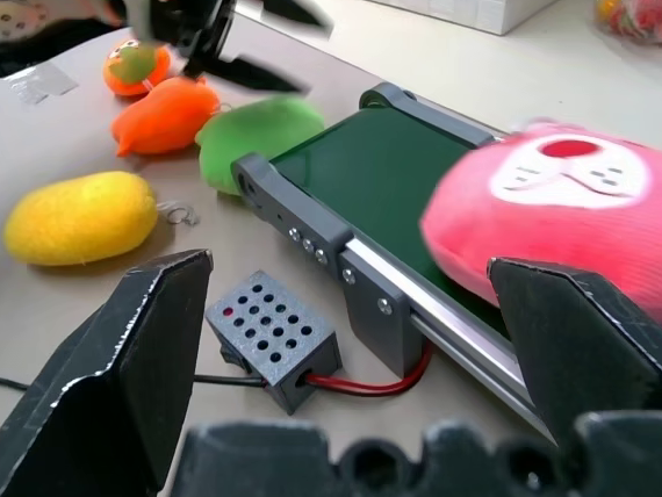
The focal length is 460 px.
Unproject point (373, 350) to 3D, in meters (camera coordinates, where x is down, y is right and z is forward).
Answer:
(0.053, 0.022, 0.239)

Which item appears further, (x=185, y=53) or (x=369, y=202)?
(x=185, y=53)

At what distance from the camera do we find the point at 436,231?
17.5 cm

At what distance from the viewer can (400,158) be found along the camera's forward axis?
25.1 centimetres

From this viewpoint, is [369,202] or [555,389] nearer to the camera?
[555,389]

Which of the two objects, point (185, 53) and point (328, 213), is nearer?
point (328, 213)

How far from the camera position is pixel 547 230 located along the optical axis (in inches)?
5.83

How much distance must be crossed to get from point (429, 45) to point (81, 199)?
370 millimetres

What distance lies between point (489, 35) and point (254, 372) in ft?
1.420

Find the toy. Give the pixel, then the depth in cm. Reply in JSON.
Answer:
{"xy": [568, 214], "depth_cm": 14.6}

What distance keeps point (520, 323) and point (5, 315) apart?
0.315 meters

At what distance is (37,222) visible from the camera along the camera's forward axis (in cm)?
28.6

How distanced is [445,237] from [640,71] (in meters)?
0.344

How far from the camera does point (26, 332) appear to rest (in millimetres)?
274

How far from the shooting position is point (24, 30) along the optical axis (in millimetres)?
304

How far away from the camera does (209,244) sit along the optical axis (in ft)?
1.010

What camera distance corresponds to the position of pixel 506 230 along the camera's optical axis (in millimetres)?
155

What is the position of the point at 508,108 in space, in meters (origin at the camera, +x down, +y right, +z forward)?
(-0.115, 0.145, 0.377)
